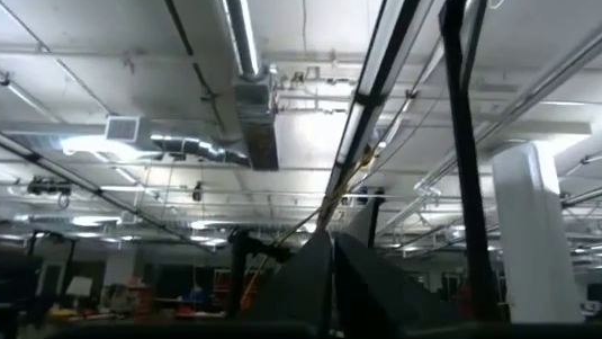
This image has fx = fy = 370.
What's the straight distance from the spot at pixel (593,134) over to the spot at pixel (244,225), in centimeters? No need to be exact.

347

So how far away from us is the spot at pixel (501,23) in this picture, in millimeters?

1917

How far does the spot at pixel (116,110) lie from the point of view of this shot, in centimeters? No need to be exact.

282

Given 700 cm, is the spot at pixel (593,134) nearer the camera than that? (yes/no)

Yes

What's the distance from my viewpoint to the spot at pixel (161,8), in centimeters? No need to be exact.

197

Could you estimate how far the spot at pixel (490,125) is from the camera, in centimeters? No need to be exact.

254

